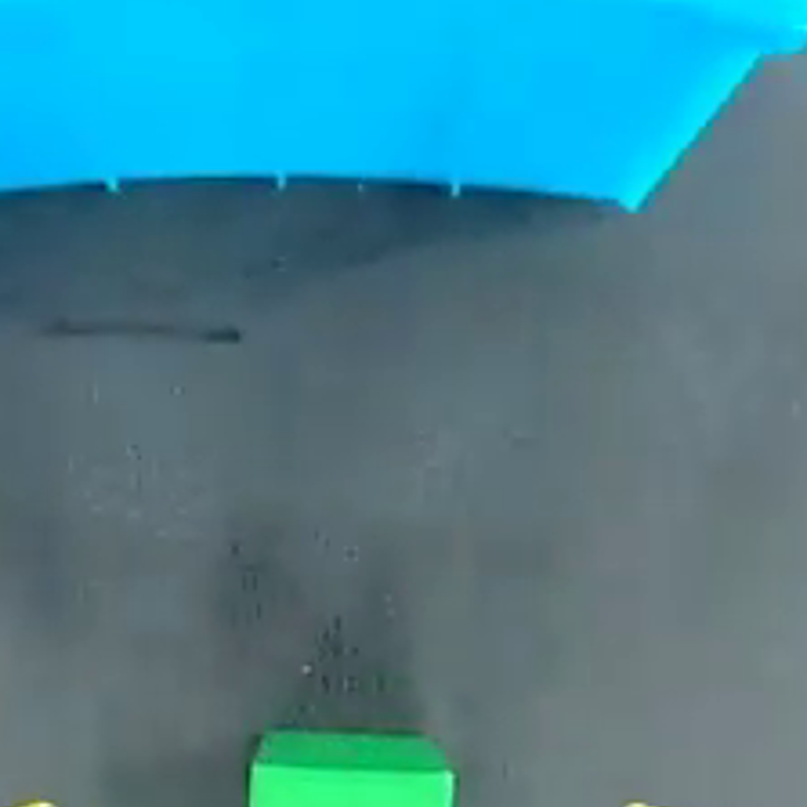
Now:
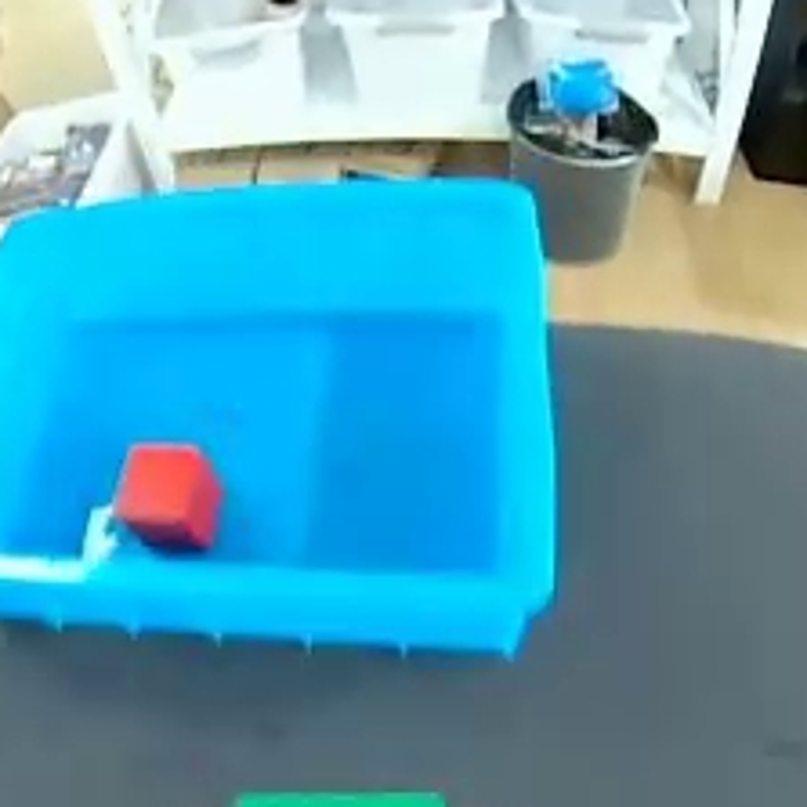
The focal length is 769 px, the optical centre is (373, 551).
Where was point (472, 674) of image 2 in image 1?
[574, 235]
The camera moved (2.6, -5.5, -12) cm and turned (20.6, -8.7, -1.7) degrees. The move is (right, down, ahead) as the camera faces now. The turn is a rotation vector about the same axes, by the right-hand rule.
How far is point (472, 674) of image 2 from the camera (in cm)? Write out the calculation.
Match in image 1: (574, 235)
Lens distortion: too large to triangulate
Depth ~ 26.4 cm
